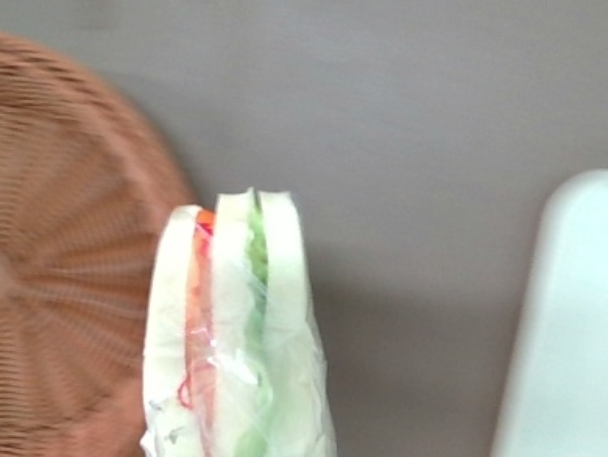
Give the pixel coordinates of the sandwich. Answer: (236, 375)
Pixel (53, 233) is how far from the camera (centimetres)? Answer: 38.8
